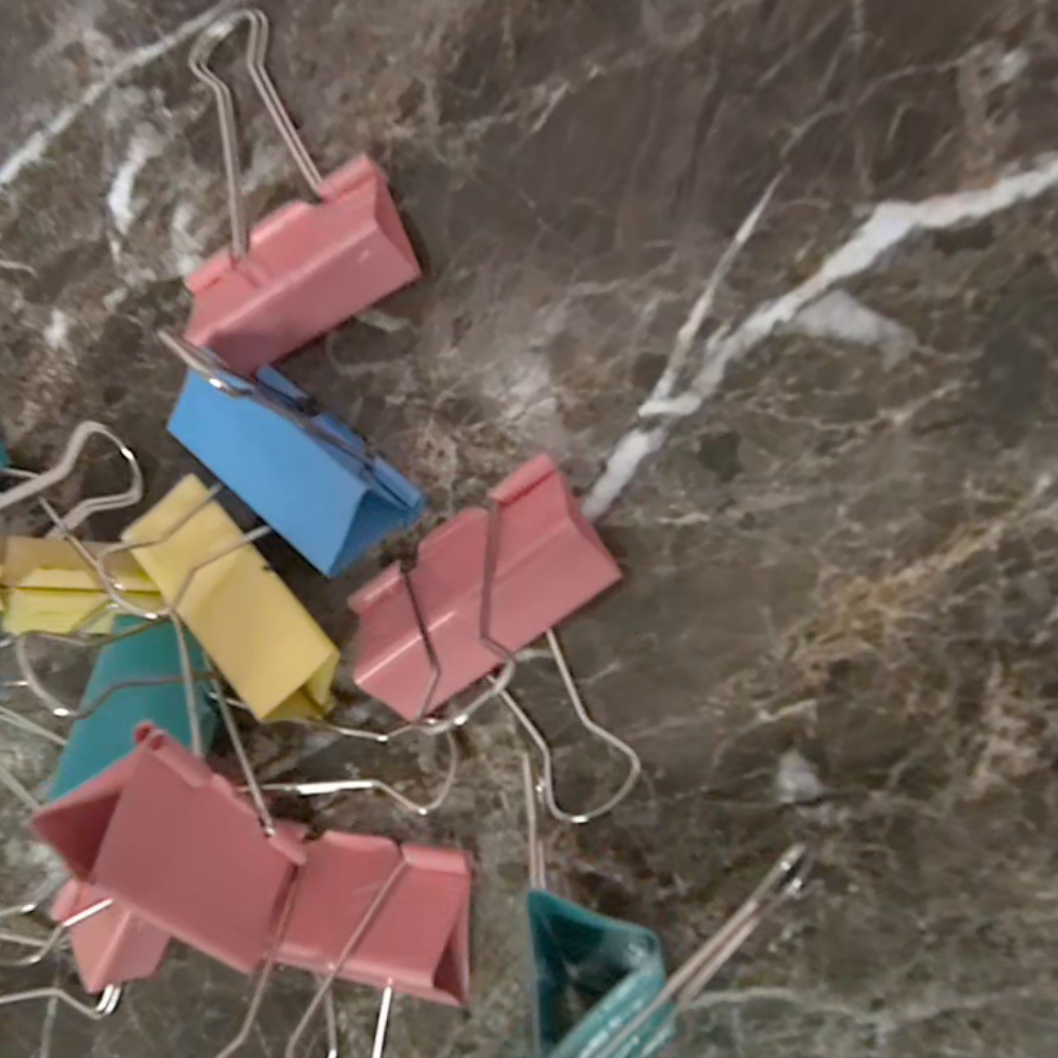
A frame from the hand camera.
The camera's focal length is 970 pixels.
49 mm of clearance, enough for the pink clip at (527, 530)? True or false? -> True
